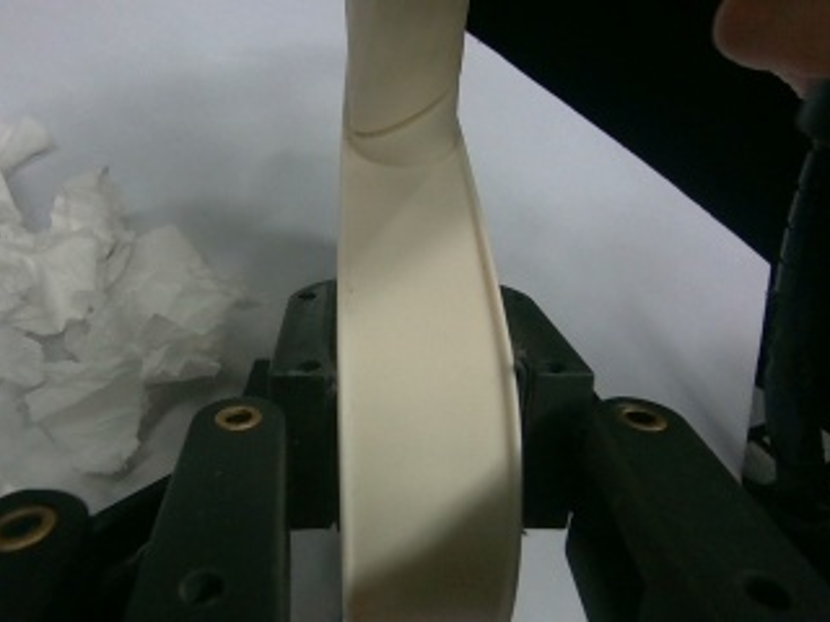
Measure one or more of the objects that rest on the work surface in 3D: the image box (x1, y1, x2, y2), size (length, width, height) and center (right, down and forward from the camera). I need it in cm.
crumpled white tissue: [65, 225, 244, 384], [5.5, 3.8, 2.6], [-6.9, -0.5, 15.5] cm

